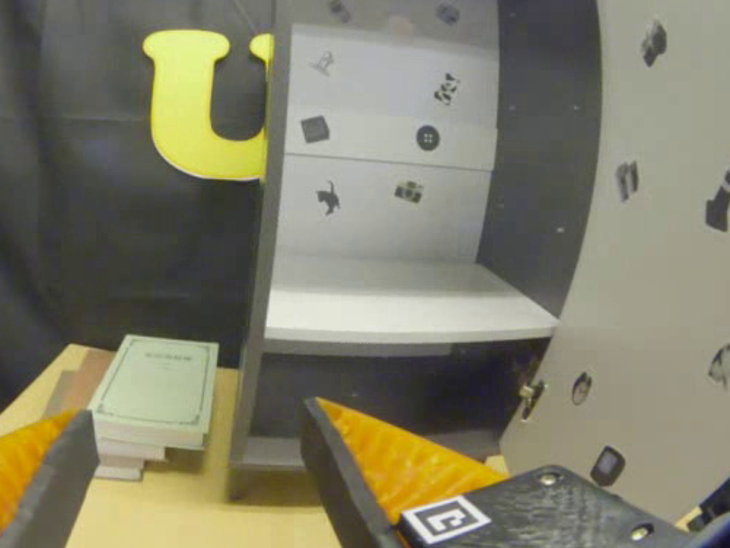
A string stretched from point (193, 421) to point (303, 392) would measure 6.9 in.
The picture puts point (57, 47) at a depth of 25.6 in.
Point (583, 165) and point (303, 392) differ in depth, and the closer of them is point (583, 165).
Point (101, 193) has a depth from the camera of 30.3 in.
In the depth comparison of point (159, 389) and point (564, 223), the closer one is point (564, 223).
